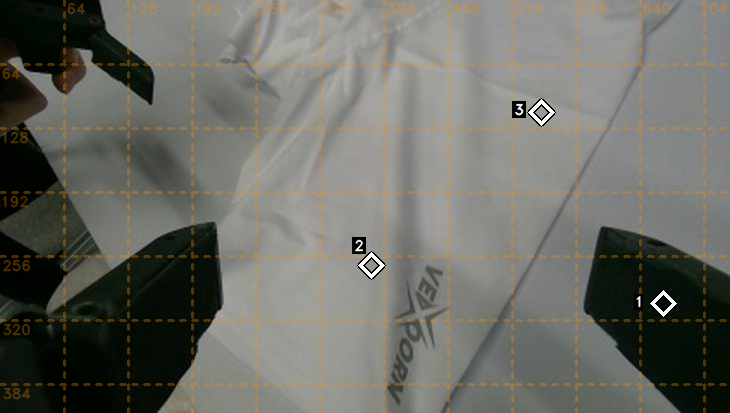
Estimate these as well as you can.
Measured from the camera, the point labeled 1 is 7.0cm away.
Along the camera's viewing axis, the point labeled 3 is 21.6cm out.
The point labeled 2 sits 20.9cm from the camera.
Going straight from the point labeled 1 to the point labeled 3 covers 17.0cm.
